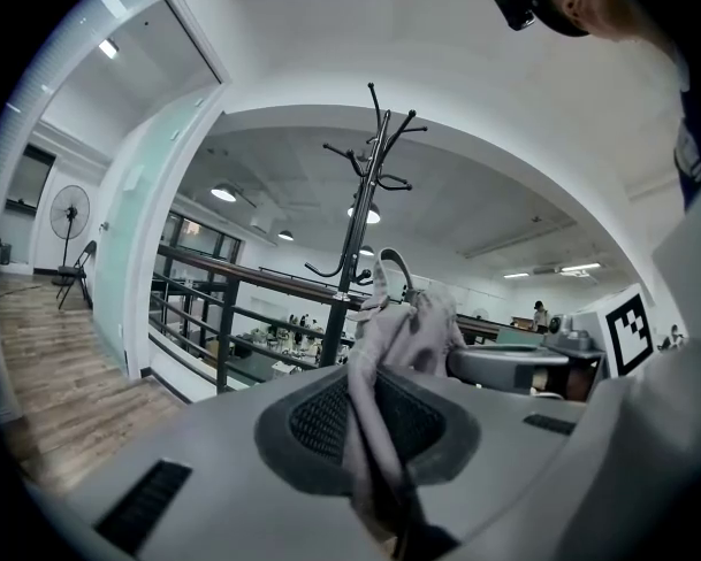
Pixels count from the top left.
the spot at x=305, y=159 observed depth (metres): 2.866
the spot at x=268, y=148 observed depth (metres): 2.654
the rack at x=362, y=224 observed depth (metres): 0.509
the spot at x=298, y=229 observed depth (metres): 5.770
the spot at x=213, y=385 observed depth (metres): 0.899
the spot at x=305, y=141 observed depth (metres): 2.432
